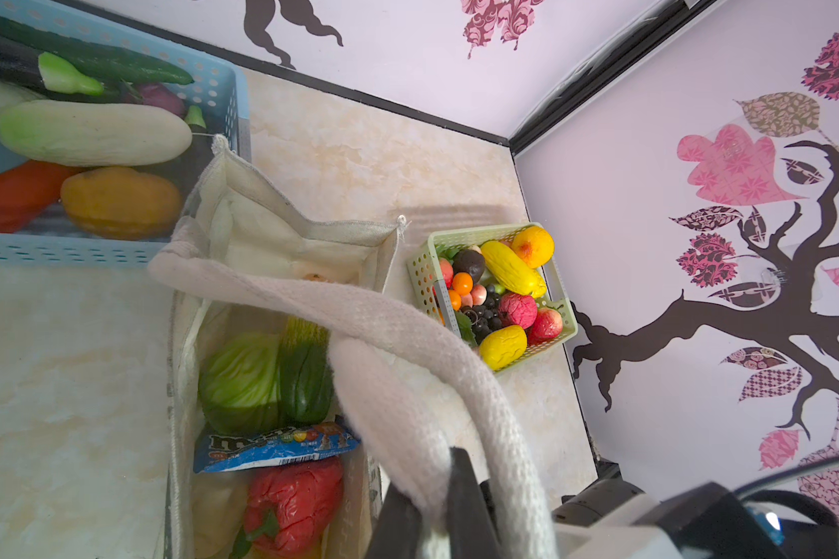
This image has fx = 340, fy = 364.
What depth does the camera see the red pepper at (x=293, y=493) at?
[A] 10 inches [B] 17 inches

A

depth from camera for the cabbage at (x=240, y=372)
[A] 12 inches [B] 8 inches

A

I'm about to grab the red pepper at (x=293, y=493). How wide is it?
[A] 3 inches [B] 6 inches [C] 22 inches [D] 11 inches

A

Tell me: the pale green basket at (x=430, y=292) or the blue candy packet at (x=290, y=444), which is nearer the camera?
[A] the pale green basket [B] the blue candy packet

B

